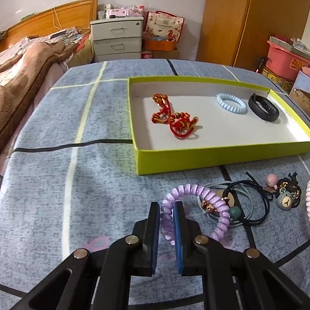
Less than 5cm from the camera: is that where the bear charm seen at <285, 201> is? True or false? False.
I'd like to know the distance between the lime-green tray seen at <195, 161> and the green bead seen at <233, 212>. 5.8cm.
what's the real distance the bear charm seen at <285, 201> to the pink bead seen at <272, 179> 2.9cm.
